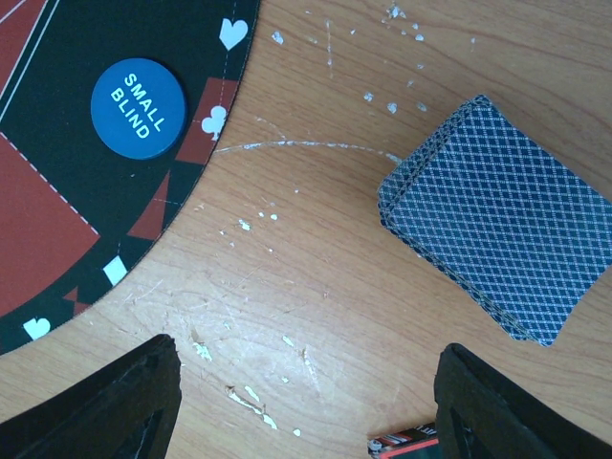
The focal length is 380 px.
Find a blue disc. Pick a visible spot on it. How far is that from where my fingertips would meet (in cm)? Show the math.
Where the fingertips would meet: at (311, 355), depth ≈ 9.6 cm
Blue disc: at (139, 105), depth ≈ 18.2 cm
Ahead = object depth - fingertip depth = 18.2 - 9.6 = 8.6 cm
Right of the fingertips ≈ -8.3 cm
Down from the fingertips ≈ -9.2 cm
Distance = √(ahead² + right² + down²) = √(8.6² + (-8.3)² + (-9.2)²) = 15.1 cm
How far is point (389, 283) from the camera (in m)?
0.19
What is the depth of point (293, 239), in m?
0.19
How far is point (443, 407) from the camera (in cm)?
9.0
